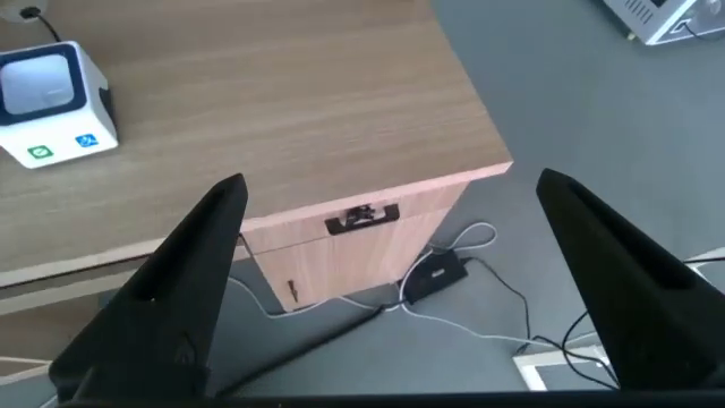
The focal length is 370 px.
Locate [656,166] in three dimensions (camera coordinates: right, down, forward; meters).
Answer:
(1.142, -0.140, 1.427)

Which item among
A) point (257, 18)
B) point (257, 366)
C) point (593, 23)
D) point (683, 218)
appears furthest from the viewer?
point (593, 23)

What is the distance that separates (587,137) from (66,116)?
1.610 m

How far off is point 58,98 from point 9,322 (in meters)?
0.657

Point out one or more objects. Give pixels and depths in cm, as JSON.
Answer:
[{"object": "scanner", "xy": [51, 102], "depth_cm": 38.1}]

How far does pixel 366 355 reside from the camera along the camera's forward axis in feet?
3.395

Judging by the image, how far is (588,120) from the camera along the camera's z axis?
1483mm

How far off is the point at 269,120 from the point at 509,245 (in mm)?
996

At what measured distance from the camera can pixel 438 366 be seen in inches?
41.16

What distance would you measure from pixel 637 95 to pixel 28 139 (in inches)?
77.71

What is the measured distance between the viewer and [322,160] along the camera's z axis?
45.6cm

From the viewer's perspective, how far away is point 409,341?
106.4cm

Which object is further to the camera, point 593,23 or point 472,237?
point 593,23

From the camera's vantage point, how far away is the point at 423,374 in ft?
3.388

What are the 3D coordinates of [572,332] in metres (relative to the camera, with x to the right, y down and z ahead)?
(0.646, 0.404, 1.132)

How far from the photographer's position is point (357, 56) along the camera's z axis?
542 millimetres

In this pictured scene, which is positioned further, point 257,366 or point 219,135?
point 257,366

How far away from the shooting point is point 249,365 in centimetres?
98.6
